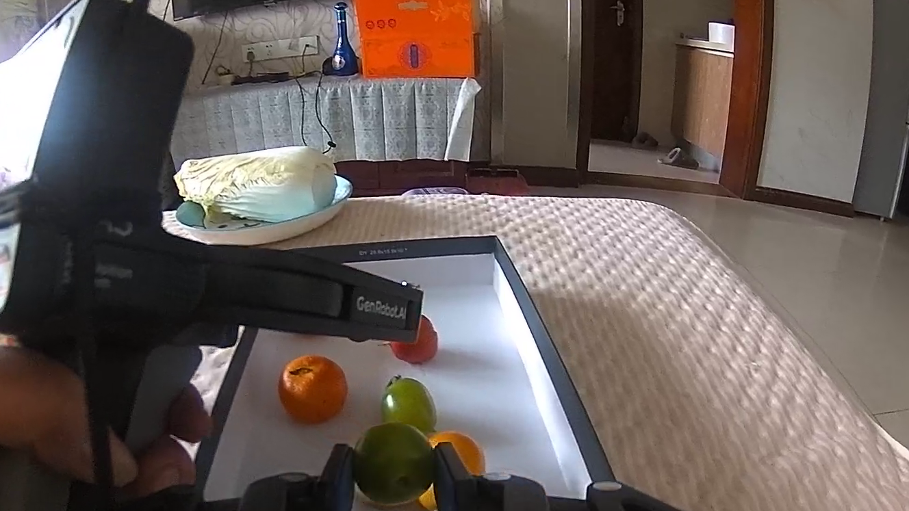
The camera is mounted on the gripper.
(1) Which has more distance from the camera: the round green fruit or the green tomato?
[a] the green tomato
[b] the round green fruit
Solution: [a] the green tomato
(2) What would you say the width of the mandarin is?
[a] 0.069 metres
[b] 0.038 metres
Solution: [b] 0.038 metres
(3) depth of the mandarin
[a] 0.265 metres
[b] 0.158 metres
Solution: [a] 0.265 metres
